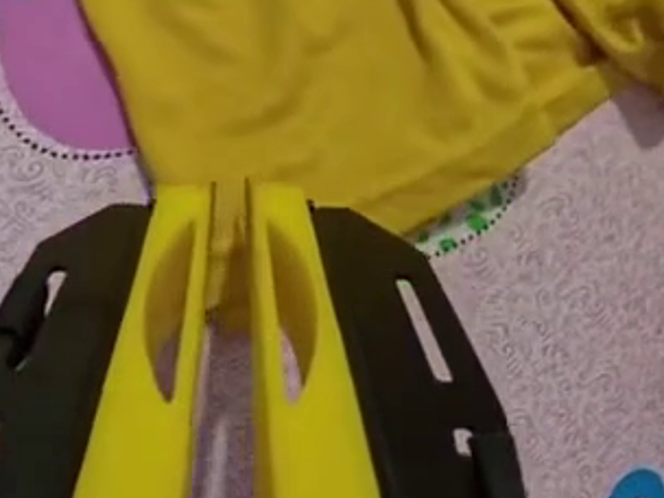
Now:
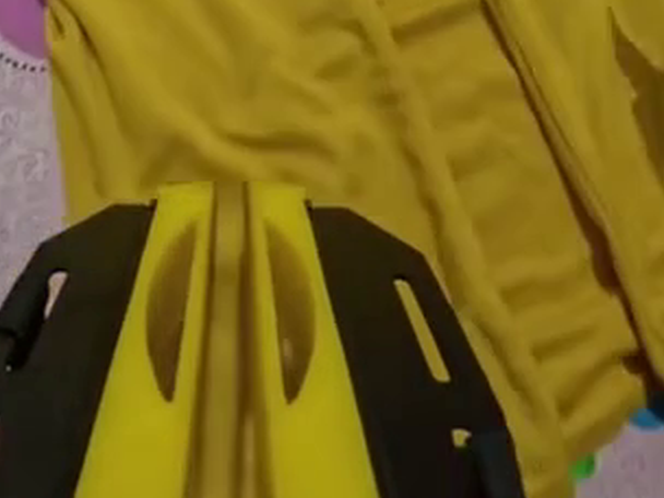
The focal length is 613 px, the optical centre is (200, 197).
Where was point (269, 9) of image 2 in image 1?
[313, 122]
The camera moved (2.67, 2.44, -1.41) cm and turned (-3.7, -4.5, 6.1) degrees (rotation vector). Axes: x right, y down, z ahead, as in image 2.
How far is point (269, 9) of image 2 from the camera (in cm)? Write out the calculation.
Same point in image 1: (313, 122)
Lens distortion: small
With the camera's turn undone = (313, 122) rotated by (3.7, 4.5, -6.1) degrees = (354, 65)
Shift in x = 354 − 269 = 85 px
Pixels from centre = 354 − 200 = 154 px
Depth = (focal length × move right − pixels from centre × move ahead) / shift = (613 × 2.67 − 154 × (-1.41)) / 85 = (1636.71 − (-217.14)) / 85 = 1853.85 / 85 = 21.8 cm
